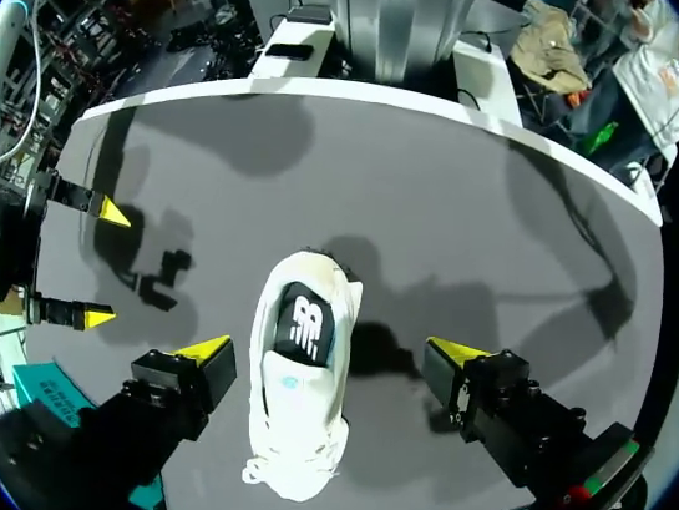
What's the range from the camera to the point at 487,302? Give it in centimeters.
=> 28.5 cm
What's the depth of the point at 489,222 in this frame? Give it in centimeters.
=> 30.1 cm
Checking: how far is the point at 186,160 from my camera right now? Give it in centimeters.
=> 33.6 cm
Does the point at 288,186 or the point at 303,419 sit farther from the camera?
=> the point at 288,186
